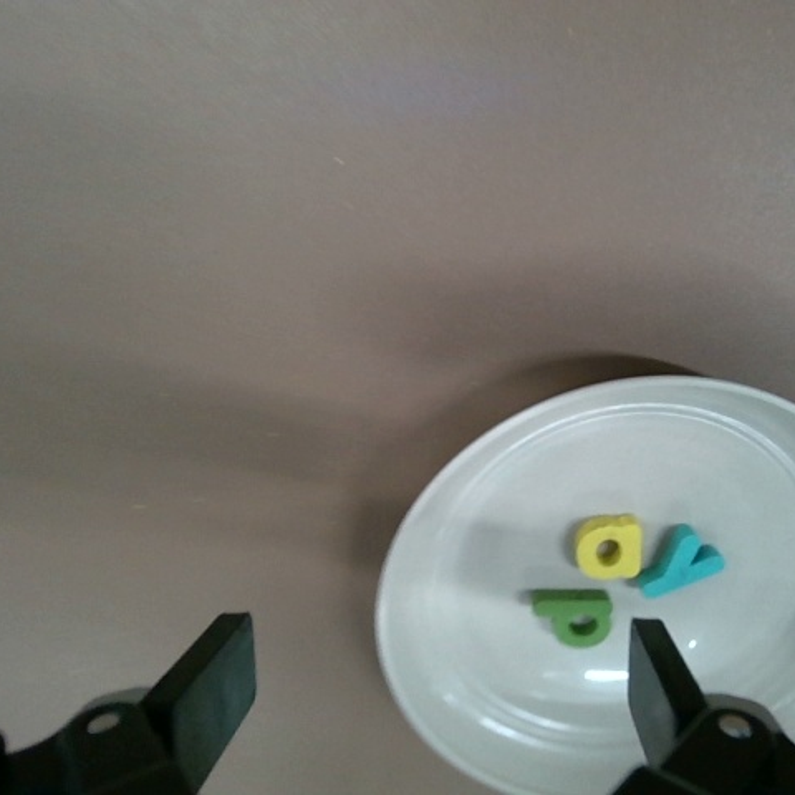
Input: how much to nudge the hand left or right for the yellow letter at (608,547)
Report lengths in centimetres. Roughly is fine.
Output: Right 6 cm
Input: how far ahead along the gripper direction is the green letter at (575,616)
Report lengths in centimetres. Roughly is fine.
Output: 9 cm
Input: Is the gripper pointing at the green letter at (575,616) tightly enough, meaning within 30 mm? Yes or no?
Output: No
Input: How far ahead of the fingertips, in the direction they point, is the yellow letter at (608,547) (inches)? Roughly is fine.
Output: 4 in
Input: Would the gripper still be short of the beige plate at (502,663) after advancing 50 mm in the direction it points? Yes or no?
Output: Yes
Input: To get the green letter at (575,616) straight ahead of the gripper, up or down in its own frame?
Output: Down
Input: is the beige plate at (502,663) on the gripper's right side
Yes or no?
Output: Yes
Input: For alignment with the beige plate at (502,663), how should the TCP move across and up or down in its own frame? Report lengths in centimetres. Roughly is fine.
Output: Right 2 cm, down 6 cm
